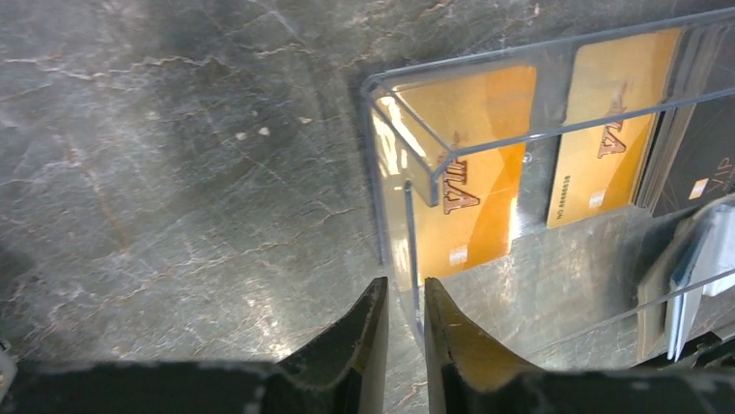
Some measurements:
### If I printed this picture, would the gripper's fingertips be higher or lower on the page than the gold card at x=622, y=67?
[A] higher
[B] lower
B

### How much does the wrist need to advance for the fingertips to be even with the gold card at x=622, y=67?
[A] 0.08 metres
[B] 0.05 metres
A

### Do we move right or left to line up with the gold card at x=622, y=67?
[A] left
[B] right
B

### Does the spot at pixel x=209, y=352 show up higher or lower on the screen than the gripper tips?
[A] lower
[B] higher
A

